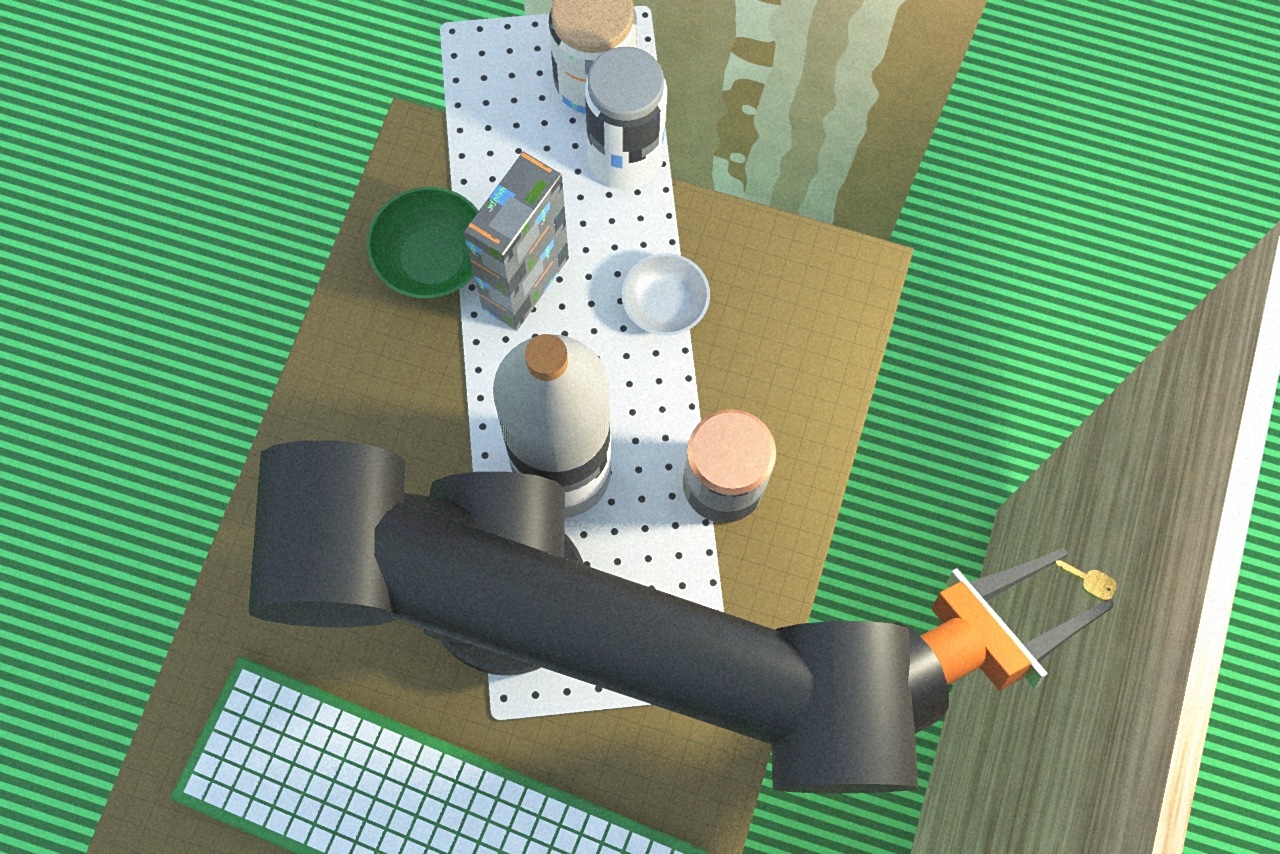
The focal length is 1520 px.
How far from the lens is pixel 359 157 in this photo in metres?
2.299

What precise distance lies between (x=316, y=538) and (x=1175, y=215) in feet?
5.400

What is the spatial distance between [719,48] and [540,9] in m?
0.239

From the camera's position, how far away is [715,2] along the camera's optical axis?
181.1cm

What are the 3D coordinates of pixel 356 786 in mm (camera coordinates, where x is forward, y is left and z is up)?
(1281, 239, -302)

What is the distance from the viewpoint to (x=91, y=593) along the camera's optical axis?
82.64 inches

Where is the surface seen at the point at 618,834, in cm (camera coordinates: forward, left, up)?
(126.9, 1.8, -34.0)

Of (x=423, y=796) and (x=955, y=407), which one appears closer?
(x=423, y=796)

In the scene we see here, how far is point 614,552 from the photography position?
135.4 cm

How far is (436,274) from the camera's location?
1.426 metres

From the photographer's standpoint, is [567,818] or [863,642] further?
[567,818]

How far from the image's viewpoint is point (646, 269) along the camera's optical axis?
1419mm

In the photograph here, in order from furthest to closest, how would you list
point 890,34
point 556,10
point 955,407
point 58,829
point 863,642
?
point 955,407, point 58,829, point 890,34, point 556,10, point 863,642

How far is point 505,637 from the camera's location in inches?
43.19

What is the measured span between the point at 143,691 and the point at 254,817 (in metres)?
0.866

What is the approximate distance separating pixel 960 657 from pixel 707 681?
211mm

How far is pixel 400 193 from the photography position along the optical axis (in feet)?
4.645
